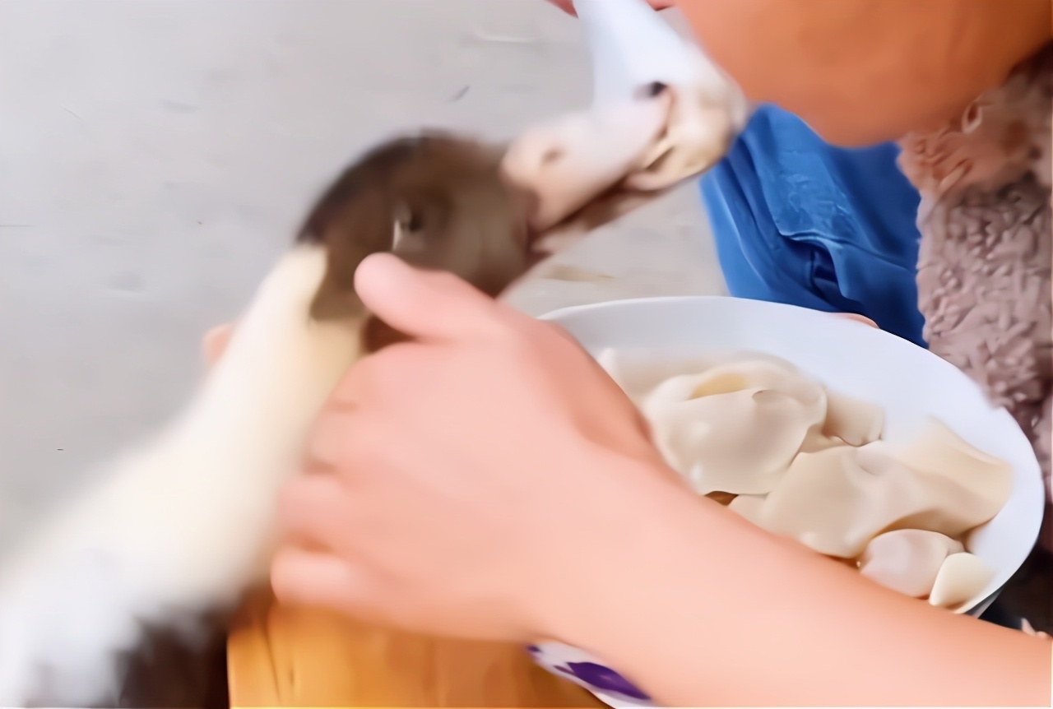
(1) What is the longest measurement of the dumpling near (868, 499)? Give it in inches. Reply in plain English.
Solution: Based on the photo, the length of the dumpling near (868, 499) is estimated at 3.4 inches.
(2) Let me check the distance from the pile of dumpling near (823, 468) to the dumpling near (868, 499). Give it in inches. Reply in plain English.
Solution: The distance from the pile of dumpling near (823, 468) to the dumpling near (868, 499) is 0.7 inches.
